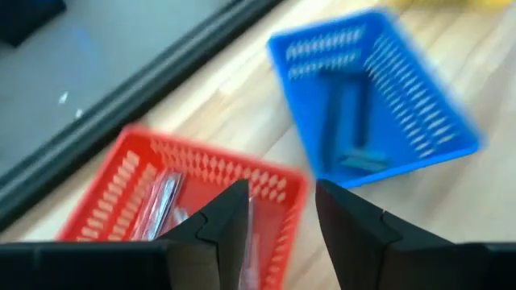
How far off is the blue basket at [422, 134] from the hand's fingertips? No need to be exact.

about 0.17 m

